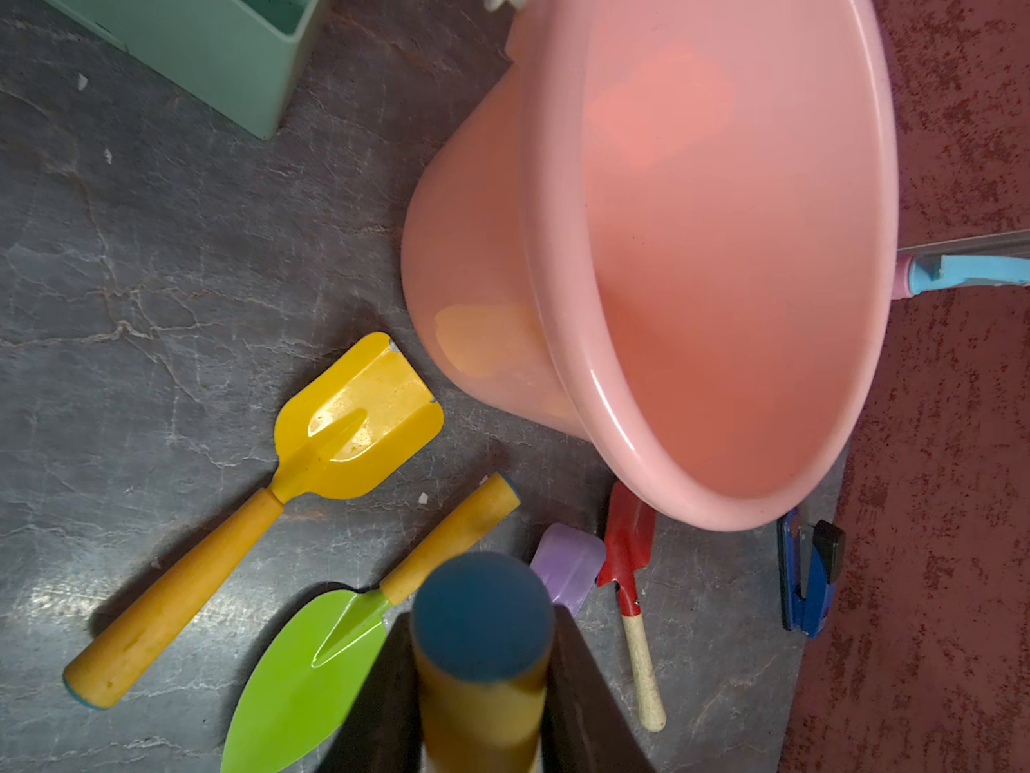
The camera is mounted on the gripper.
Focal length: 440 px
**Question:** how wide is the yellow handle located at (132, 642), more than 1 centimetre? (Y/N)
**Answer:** Y

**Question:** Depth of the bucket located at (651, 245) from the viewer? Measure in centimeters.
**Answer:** 27.8 centimetres

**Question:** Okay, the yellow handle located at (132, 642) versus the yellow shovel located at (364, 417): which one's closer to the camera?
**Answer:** the yellow handle

